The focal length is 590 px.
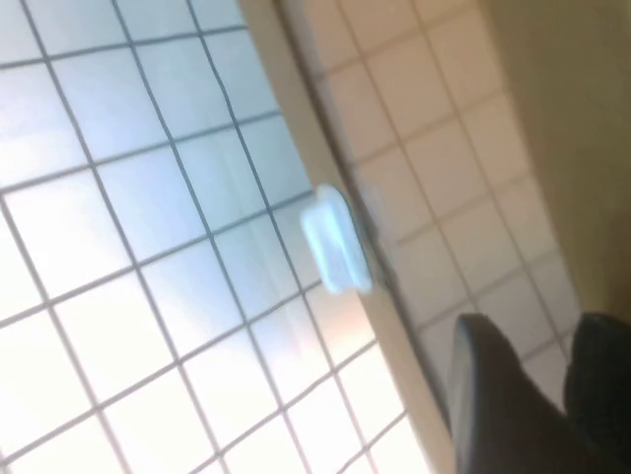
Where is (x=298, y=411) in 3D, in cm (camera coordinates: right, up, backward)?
(-0.5, -8.8, -31.2)

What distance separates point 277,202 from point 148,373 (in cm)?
11.2

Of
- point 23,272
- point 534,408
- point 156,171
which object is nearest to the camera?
point 534,408

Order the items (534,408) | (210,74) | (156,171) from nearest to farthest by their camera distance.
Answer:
(534,408) → (156,171) → (210,74)

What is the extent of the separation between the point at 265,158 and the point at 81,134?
3.80 inches

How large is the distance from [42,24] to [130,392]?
164mm

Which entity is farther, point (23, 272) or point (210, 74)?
point (210, 74)

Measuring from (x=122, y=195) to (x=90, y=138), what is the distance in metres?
0.028

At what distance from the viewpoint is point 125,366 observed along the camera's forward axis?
0.853 ft

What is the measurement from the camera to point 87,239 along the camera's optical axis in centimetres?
25.8

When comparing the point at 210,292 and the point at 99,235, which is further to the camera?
the point at 210,292

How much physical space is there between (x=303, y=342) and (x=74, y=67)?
17.3cm

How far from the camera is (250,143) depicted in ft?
1.041

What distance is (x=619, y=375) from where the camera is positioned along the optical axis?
0.098 m

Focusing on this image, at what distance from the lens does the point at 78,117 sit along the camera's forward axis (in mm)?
263

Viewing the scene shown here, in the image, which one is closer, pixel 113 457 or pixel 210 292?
pixel 113 457

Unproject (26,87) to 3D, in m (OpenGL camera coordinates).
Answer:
(-0.118, 0.065, -0.252)

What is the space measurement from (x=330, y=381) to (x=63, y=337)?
0.144 m

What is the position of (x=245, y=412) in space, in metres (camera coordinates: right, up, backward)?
(-0.030, -0.083, -0.292)

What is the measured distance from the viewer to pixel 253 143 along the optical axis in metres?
0.318

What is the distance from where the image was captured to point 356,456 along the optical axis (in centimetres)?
33.2

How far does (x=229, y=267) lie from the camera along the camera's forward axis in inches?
11.73

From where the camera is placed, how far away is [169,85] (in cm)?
29.2
